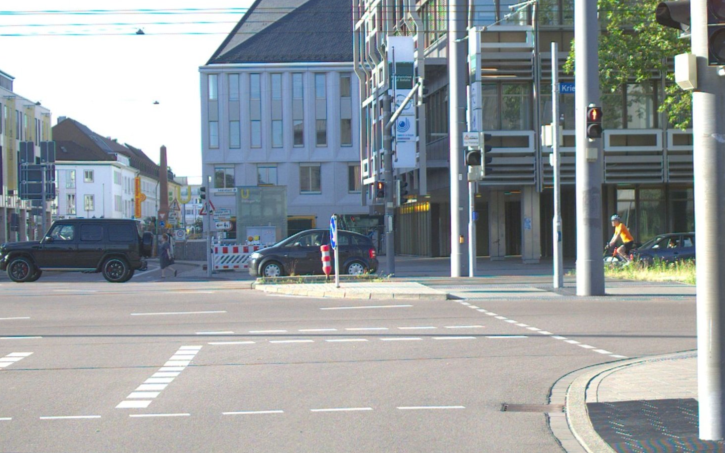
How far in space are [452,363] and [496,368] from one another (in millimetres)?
928

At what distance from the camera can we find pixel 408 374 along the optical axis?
1635cm

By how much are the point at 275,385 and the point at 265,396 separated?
0.92 metres

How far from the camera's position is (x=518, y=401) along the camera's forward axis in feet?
46.3

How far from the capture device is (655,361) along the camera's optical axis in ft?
59.5

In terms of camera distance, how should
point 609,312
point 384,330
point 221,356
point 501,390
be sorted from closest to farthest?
point 501,390, point 221,356, point 384,330, point 609,312

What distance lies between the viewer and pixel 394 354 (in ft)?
62.3

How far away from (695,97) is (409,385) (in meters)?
59.8

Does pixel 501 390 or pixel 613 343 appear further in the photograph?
pixel 613 343

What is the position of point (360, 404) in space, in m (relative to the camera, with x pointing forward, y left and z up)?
(13.86, 0.02, -1.44)

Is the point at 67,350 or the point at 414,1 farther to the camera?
the point at 414,1

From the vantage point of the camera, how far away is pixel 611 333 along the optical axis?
21848 millimetres

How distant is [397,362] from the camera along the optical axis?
18072 millimetres

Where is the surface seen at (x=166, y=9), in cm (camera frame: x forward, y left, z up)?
(3412, 391, 429)

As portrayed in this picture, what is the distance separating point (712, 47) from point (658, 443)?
51.8 meters

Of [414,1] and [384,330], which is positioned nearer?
[384,330]

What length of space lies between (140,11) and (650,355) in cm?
1793

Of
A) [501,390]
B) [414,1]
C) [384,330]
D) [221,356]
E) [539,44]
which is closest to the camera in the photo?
[501,390]

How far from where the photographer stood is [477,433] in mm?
11975

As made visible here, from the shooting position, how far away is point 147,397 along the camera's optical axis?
1442cm

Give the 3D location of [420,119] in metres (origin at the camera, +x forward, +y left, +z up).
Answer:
(66.94, -2.27, 4.17)

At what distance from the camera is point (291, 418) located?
1294 cm

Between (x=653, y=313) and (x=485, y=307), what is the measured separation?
2.72m
